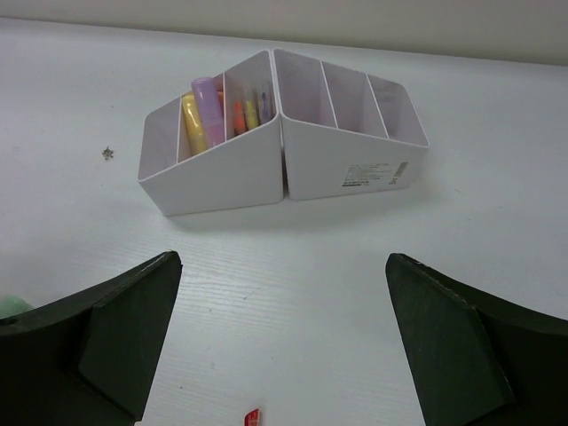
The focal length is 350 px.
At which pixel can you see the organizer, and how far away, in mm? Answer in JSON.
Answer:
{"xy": [266, 173], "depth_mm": 346}

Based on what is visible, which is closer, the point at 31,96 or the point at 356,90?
the point at 356,90

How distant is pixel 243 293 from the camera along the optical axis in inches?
13.81

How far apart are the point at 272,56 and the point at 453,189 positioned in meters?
0.25

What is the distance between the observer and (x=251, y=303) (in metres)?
0.34

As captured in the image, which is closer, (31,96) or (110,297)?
(110,297)

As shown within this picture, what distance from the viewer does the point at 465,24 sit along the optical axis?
0.47 metres

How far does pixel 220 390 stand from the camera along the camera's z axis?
0.31 meters

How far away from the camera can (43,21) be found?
614 mm

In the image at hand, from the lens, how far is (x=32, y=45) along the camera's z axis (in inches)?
22.83

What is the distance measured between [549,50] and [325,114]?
0.38m

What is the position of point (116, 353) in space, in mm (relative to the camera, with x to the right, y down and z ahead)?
(-46, 40, 97)

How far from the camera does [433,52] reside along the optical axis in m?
0.52

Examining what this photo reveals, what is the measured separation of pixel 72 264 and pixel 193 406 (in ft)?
0.66

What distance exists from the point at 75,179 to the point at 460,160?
473 mm

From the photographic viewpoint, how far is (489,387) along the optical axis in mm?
74

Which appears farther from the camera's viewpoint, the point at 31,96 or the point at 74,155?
the point at 31,96

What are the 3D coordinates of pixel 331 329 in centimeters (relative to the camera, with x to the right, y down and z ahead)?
(4.8, 11.1, 32.8)
